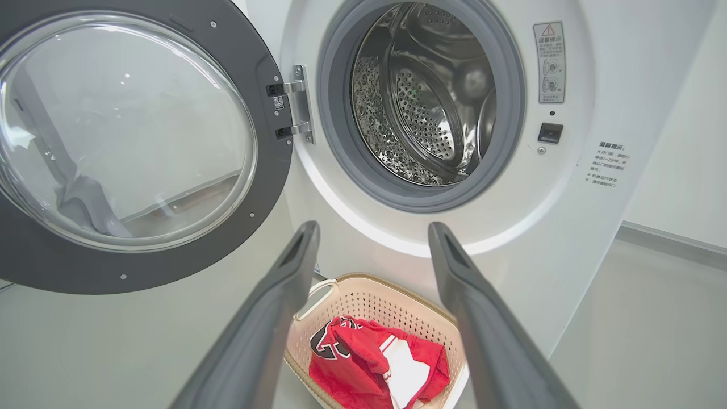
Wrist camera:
Which of the two, the spot at pixel (455, 357) or the spot at pixel (605, 102), is further from the camera?
Answer: The spot at pixel (455, 357).
Ranking the spot at pixel (493, 55) and the spot at pixel (654, 103) by distance from the camera, which comes out farther?
Answer: The spot at pixel (493, 55).
I need to know which is nearer the camera, the spot at pixel (644, 230) or the spot at pixel (572, 324).
Answer: The spot at pixel (572, 324).
dist the spot at pixel (493, 55) to the spot at pixel (658, 53)?
Answer: Approximately 140 millimetres.
Need depth of the spot at pixel (658, 53) from the camera.
Answer: Approximately 217 millimetres.
